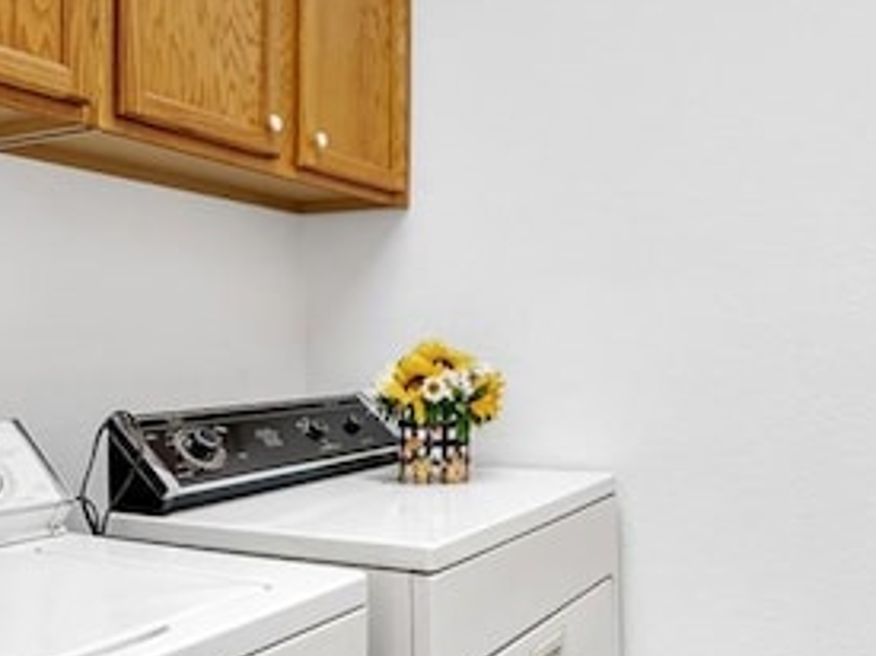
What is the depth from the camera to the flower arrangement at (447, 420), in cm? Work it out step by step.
Edges: (438, 341), (438, 483)
Real size parallel to the image plane ≈ 28.3 cm
Apparent size = 483 - 341 = 142 px
Focal length ≈ 950 px
Distance from the camera = focal length × real size / apparent size = 950 × 28.3 / 142 = 189.3 cm
